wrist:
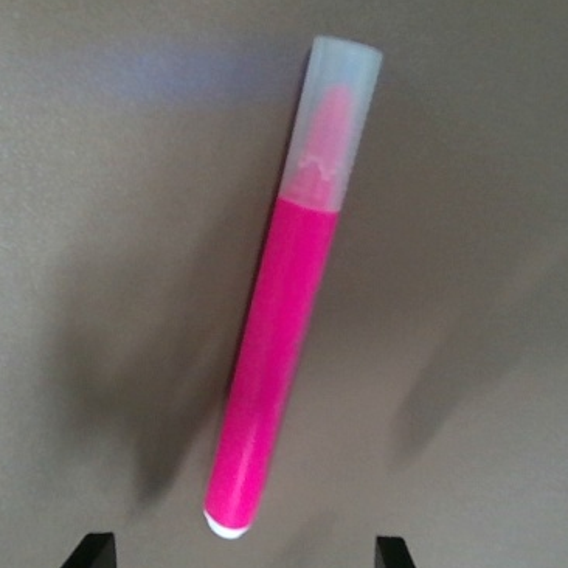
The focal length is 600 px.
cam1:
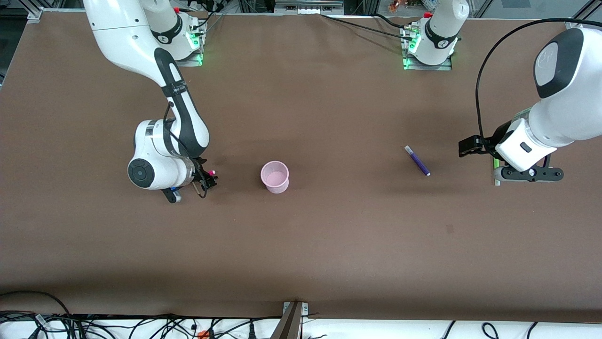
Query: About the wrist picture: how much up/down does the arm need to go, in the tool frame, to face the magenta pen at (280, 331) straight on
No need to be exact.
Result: Up: 6cm.
